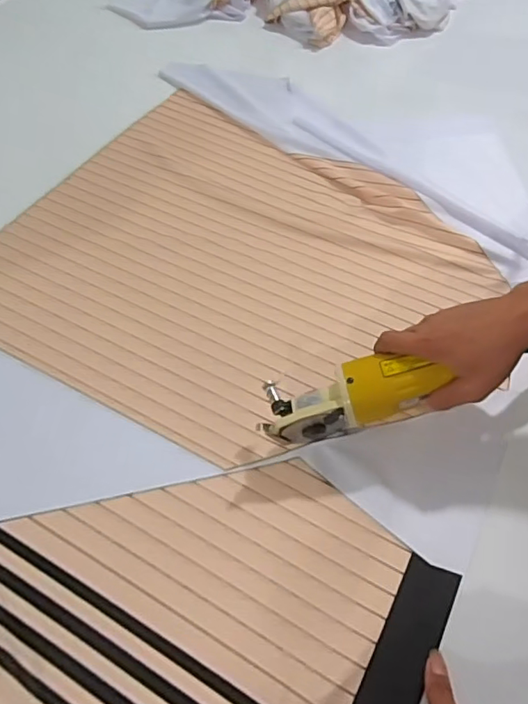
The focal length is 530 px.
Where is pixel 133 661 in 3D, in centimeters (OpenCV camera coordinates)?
(-9.9, 24.7, 51.7)

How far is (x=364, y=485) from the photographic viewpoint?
0.539 meters

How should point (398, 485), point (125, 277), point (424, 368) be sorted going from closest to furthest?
point (424, 368), point (398, 485), point (125, 277)

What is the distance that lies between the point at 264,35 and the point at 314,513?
2.970ft

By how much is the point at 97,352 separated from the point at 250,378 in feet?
0.604

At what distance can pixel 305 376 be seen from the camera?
60.6cm

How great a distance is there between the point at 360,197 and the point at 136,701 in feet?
1.919

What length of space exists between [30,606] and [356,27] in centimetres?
99.4

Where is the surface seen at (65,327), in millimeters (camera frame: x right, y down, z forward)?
(-229, -39, 689)

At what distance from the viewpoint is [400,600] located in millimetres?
490

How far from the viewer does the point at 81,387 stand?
25.59 inches

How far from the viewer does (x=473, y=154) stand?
72.9 cm

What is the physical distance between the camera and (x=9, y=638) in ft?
1.776

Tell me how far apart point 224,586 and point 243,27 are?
988mm

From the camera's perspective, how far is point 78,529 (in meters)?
0.575

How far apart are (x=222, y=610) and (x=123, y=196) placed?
1.818 ft

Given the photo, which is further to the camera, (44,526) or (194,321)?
(194,321)

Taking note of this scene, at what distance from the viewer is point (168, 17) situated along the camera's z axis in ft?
3.401

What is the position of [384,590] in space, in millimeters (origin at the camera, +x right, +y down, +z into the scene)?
(111, 205, 495)

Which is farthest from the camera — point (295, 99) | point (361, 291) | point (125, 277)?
point (295, 99)

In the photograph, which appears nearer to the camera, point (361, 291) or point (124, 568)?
point (124, 568)

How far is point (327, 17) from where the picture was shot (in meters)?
0.918

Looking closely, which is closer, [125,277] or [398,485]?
[398,485]
